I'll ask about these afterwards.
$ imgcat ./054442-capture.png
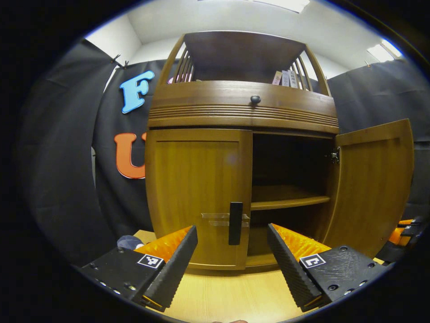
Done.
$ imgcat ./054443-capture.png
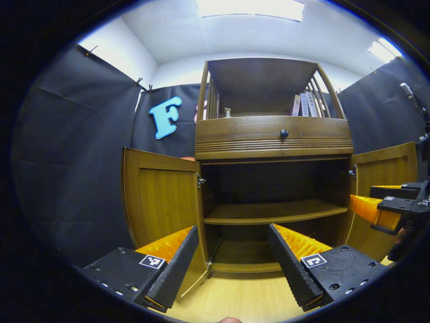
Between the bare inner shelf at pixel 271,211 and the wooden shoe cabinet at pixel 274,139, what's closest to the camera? The wooden shoe cabinet.
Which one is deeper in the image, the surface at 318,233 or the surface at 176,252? The surface at 318,233.
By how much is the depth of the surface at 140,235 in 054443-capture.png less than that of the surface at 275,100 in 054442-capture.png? 0.130 metres.
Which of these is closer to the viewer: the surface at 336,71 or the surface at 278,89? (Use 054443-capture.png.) The surface at 278,89.
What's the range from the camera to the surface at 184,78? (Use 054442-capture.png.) 0.565 metres.
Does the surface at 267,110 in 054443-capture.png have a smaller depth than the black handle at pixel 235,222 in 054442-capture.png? No.
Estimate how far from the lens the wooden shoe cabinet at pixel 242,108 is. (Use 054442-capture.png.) 0.322 metres.
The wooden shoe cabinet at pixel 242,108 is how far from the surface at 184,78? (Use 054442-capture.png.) 0.440 metres.
